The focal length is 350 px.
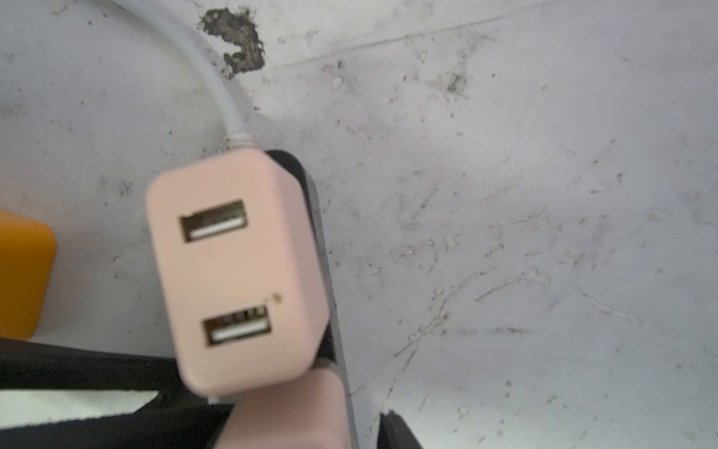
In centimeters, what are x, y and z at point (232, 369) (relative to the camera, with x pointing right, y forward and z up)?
(-2.3, 5.9, -2.4)

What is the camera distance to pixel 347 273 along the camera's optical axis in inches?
5.39

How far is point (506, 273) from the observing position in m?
0.139

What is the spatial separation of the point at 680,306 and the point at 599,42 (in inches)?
3.62

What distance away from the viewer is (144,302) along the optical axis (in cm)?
13.3

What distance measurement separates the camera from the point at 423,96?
14.2 cm

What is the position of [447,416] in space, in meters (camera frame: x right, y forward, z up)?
(0.032, 0.136, -0.067)

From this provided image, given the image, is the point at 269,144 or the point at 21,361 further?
the point at 269,144

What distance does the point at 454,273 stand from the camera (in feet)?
0.454

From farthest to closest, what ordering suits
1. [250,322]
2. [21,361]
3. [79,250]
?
[79,250] > [21,361] > [250,322]

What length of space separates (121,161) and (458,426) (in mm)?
165

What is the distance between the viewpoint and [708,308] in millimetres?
141

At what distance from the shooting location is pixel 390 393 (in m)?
0.135

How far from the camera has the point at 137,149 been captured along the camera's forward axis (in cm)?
13.6

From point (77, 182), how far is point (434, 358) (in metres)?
0.160

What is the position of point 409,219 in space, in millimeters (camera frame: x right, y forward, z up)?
(18, 139, 2)

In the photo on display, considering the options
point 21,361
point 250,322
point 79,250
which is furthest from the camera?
point 79,250

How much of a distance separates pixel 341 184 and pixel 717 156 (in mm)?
131

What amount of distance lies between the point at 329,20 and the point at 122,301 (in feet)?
0.446

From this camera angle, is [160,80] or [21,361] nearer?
[21,361]

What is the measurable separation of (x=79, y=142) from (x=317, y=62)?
0.347ft

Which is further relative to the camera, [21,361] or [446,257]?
[446,257]

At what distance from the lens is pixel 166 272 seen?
59 mm
